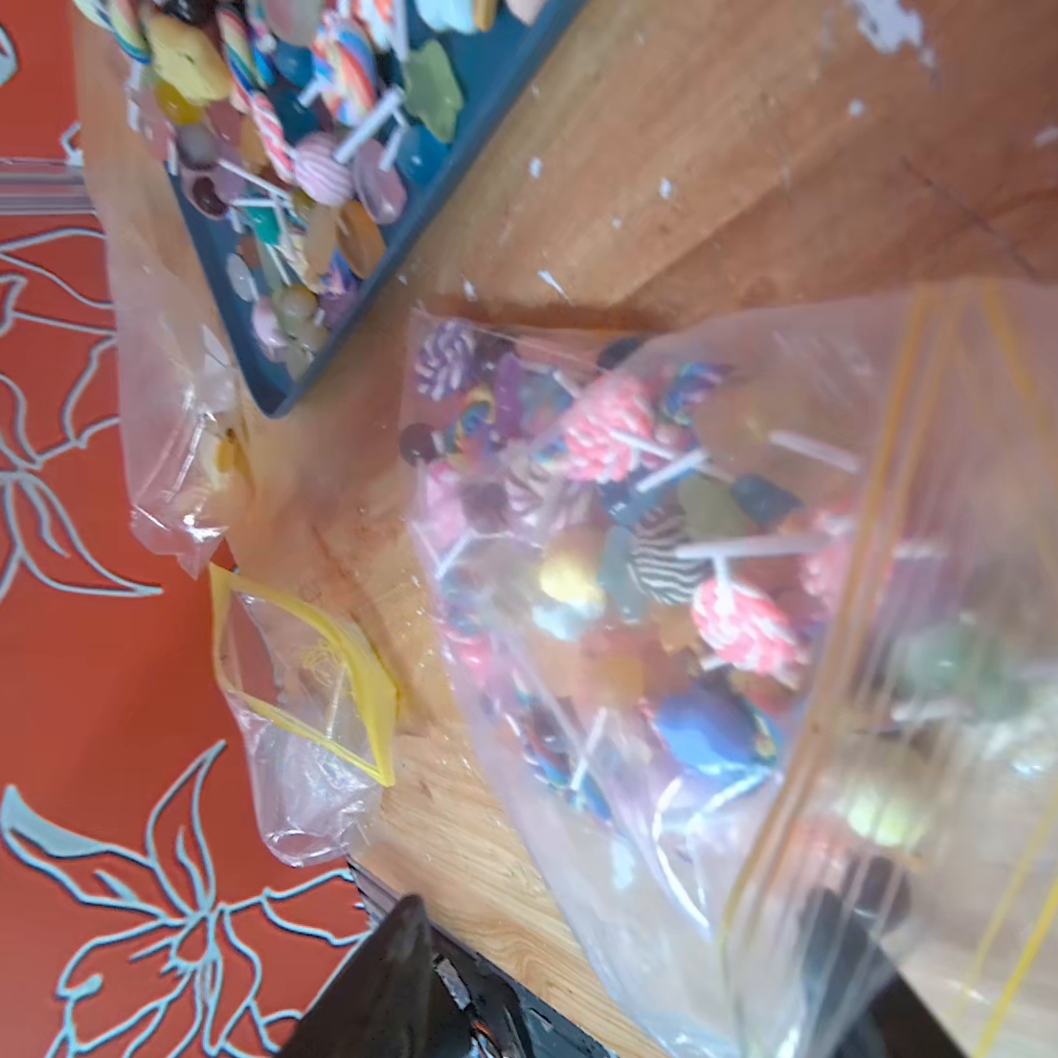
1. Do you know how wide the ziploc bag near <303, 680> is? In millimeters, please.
The width of the ziploc bag near <303, 680> is 98mm.
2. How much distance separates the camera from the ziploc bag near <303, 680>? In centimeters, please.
The distance between the lens and the ziploc bag near <303, 680> is 37.8cm.
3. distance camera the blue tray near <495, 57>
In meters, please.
From where the picture was taken, the blue tray near <495, 57> is about 0.163m away.
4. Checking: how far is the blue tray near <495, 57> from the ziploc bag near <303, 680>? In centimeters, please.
Measured in 3D, the distance from the blue tray near <495, 57> to the ziploc bag near <303, 680> is 32.3cm.
